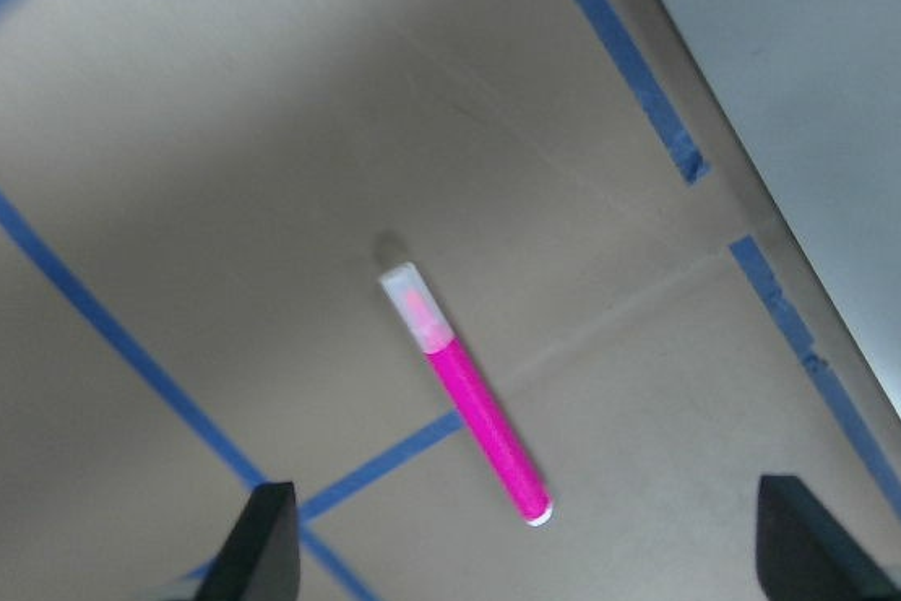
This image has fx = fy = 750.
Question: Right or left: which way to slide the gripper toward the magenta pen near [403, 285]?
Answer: left

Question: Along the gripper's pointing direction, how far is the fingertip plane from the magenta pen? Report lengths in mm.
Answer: 178mm

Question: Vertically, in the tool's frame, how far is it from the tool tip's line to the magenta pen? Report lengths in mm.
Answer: up 11mm

